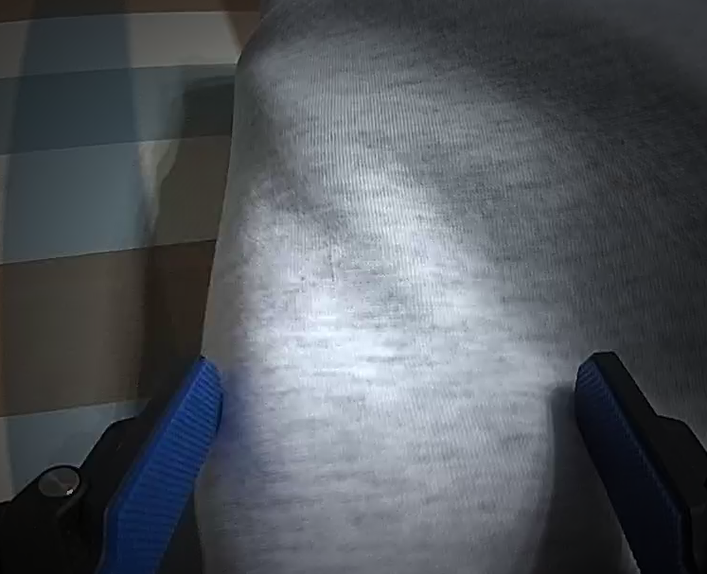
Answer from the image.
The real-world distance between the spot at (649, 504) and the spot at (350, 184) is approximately 9 cm.
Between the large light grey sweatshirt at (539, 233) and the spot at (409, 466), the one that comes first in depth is the spot at (409, 466).
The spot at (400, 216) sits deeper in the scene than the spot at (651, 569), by 6 cm.
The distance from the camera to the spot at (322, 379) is 11 cm.
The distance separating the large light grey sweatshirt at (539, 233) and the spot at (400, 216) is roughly 3 cm.
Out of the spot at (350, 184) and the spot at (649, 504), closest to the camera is the spot at (649, 504).
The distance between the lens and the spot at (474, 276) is 12 cm.
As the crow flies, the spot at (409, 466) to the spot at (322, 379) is 2 cm.
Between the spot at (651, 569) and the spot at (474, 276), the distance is 7 cm.
